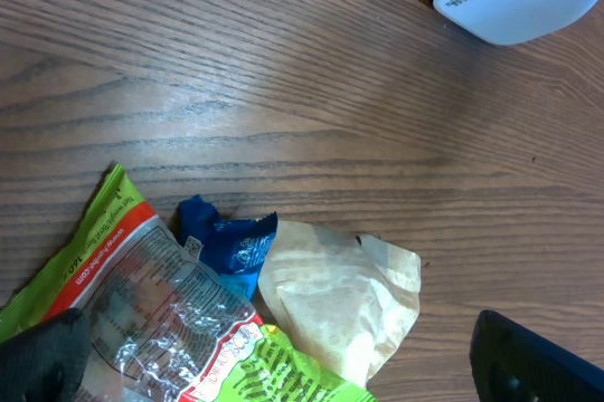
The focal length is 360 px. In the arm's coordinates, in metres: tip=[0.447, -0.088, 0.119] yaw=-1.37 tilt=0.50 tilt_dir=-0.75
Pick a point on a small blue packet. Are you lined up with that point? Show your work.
Small blue packet: pixel (229, 241)
Going straight down, the gripper lands at: (191, 235)
Gap right in the image ≈ 0.016 m
Gap up in the image ≈ -0.002 m
Image right, in the arm's axes = (cos(yaw), sin(yaw)) = (cos(-1.37), sin(-1.37)) = (0.199, -0.980)
Image up, in the arm's axes = (-sin(yaw), cos(yaw)) = (0.980, 0.199)
Move = gap right * image right + gap up * image up = 0.016 * (0.199, -0.980) + (-0.002) * (0.980, 0.199) = (0.001, -0.016) m
Goal = tip + move = (0.447, -0.088) + (0.001, -0.016) = (0.448, -0.104) m
Length of the move = sqrt(0.001^2 + (-0.016)^2) = 0.016 m
Lined up (within 0.02 m)? 0.016 < 0.02, so yes
